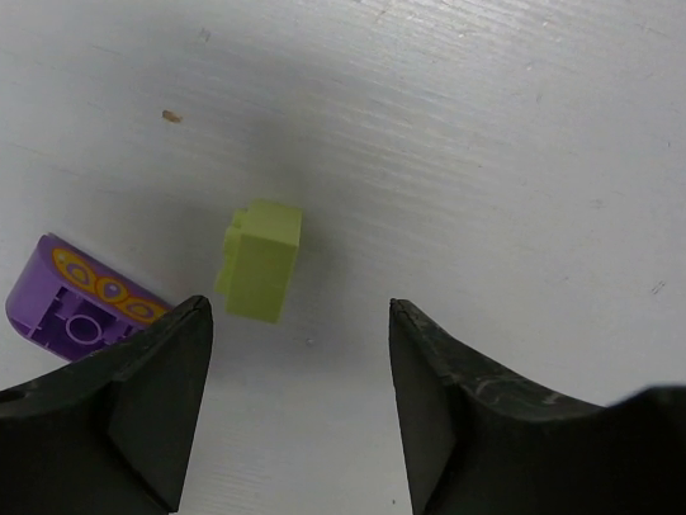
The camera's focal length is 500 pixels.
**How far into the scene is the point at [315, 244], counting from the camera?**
19.2 cm

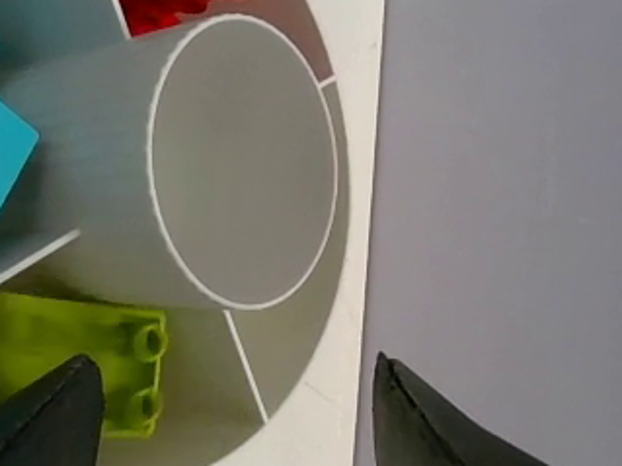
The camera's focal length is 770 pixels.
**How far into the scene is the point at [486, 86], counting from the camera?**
39.5 cm

